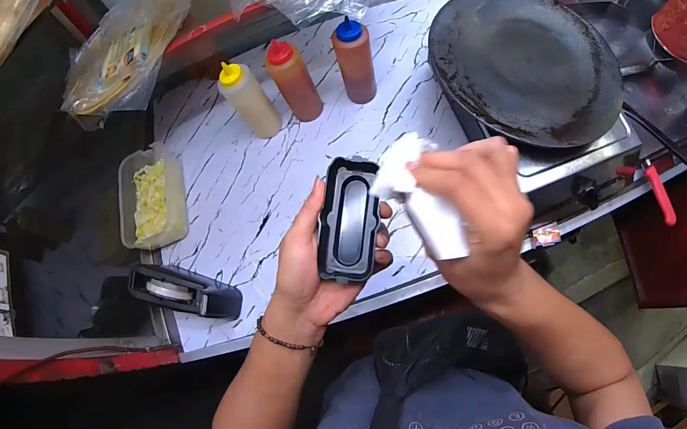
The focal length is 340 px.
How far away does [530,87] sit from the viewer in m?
0.435

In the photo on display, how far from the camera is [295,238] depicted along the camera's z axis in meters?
0.296

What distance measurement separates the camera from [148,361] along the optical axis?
49.8 cm

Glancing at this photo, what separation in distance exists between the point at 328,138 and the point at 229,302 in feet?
1.161

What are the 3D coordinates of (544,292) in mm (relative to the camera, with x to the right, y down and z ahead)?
(176, 72, 259)

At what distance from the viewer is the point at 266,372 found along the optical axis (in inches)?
12.35

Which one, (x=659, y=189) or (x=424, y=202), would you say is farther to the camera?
(x=659, y=189)

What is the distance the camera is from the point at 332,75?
66.5cm

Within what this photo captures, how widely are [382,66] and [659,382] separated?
2084mm

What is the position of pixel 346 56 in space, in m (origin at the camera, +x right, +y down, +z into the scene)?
(-0.003, -0.253, 0.507)

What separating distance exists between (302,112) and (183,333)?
495mm

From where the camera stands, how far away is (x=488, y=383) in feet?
1.103

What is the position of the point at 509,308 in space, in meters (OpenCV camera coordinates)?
(0.136, 0.080, 0.252)

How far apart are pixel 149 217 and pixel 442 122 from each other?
2.048ft

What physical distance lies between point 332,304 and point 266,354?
0.087 meters

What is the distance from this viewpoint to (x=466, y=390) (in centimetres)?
33.1

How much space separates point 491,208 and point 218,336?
557 mm

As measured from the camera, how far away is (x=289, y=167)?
2.085ft

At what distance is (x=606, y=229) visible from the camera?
134.7 centimetres
